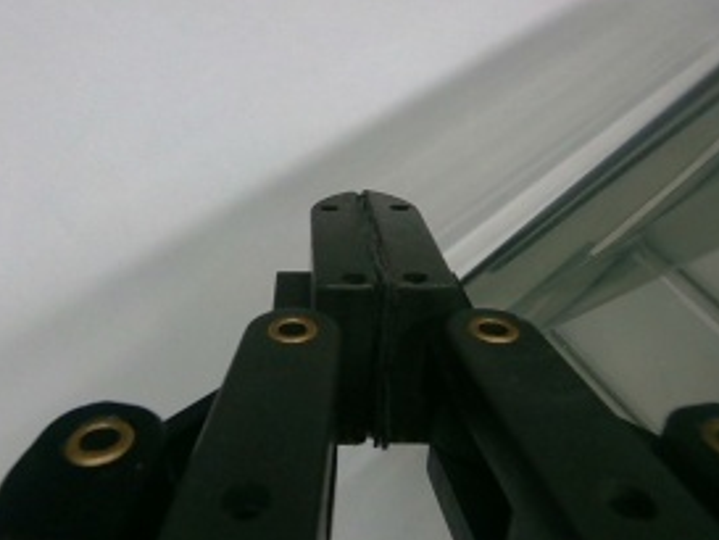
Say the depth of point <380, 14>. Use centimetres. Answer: It's 21.2 centimetres away.
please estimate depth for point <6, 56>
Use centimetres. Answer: It's 17.4 centimetres away.
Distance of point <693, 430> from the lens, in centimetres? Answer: It's about 6.5 centimetres away.
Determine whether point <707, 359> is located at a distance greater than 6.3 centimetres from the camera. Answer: yes
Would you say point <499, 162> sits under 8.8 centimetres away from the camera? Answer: no
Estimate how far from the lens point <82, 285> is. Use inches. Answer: 5.7 inches or so.
